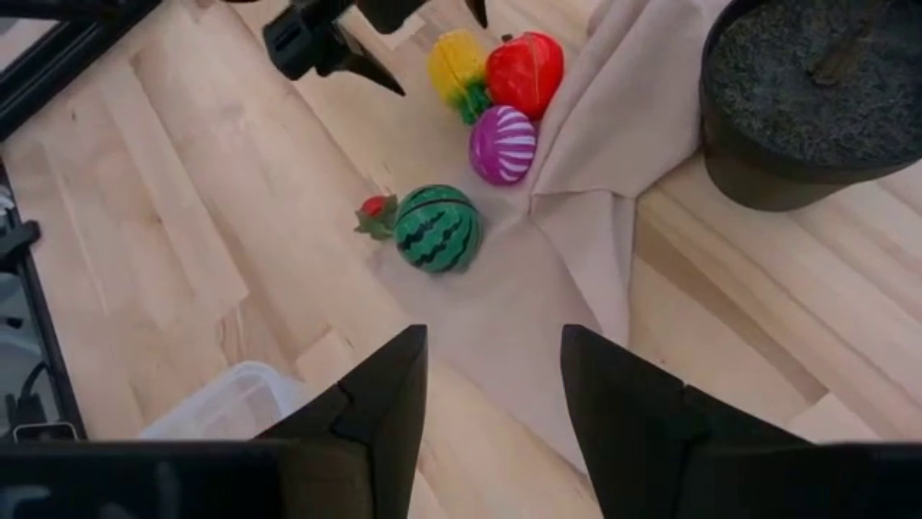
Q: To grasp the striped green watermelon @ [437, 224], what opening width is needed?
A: 59 mm
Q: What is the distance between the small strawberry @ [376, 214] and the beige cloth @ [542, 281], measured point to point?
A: 135 mm
